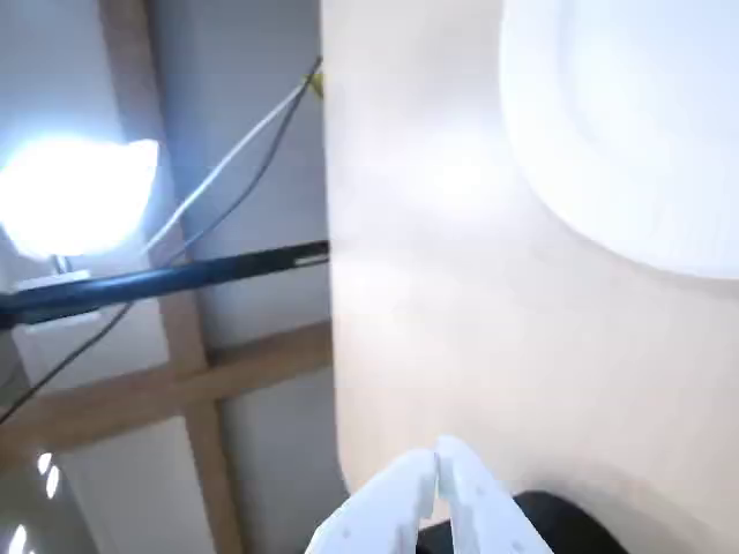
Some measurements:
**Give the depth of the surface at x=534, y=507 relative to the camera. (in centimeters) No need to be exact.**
The estimated depth of the surface at x=534, y=507 from the camera is 32 cm.

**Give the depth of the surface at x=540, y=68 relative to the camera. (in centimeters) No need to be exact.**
The estimated depth of the surface at x=540, y=68 from the camera is 27 cm.

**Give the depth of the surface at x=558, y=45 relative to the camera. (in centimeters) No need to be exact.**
The estimated depth of the surface at x=558, y=45 from the camera is 26 cm.

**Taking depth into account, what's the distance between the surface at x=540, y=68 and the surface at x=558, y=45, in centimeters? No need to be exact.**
The straight-line distance between the surface at x=540, y=68 and the surface at x=558, y=45 is 2 cm.

